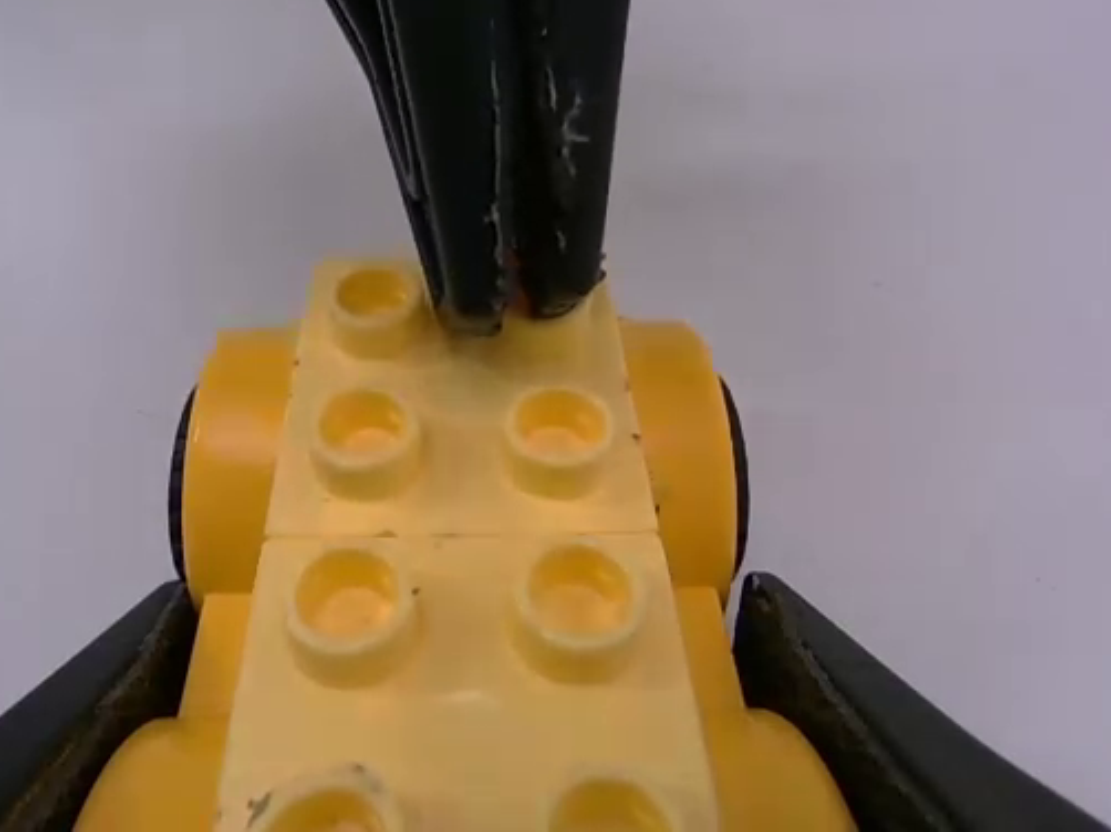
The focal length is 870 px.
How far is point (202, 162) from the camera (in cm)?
17.7
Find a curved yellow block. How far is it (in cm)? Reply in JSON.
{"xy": [240, 399], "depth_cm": 9.0}
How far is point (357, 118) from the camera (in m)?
0.189
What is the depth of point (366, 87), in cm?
19.8
